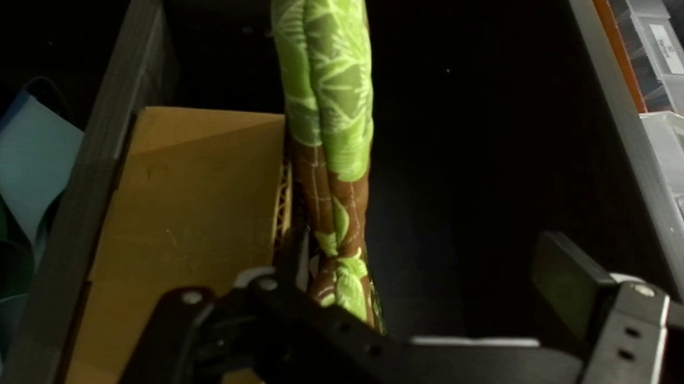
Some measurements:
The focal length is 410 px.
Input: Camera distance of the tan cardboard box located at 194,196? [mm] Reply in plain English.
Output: The z-distance from the camera to the tan cardboard box located at 194,196 is 233 mm.
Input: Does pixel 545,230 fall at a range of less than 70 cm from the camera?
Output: yes
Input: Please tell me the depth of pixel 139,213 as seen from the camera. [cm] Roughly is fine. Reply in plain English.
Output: Pixel 139,213 sits 23 cm from the camera.
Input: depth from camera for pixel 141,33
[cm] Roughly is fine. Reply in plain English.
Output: The range from the camera to pixel 141,33 is 33 cm.
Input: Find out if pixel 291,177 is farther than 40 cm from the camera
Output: no
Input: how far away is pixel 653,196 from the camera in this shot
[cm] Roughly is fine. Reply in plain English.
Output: Measured from the camera, pixel 653,196 is 29 cm away.
